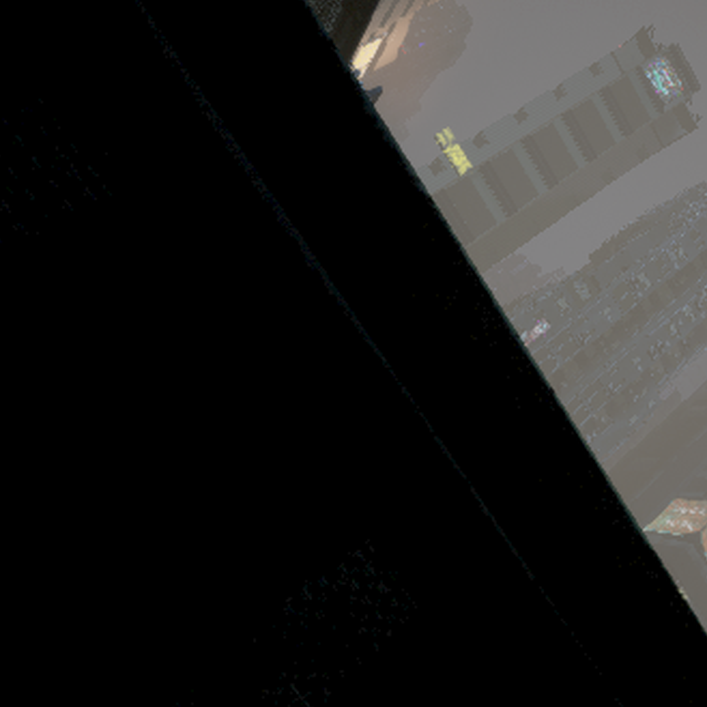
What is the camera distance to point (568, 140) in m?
72.3

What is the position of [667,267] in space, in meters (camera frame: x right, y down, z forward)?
(33.37, -9.01, 70.18)

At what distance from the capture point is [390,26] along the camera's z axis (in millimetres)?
82879

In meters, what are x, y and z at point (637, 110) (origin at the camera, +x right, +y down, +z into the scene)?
(31.55, -26.50, 75.40)

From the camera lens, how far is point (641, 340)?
68.0 meters

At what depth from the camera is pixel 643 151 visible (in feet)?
258

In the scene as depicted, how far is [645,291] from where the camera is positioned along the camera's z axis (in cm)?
6897

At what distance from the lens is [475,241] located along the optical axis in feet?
221

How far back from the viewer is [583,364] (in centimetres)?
6750

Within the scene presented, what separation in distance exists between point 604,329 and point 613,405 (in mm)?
7853

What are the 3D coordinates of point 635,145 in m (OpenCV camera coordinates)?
(32.53, -23.64, 77.98)

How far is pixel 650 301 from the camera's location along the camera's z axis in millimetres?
70878

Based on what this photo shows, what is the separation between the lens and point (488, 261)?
71.1 metres
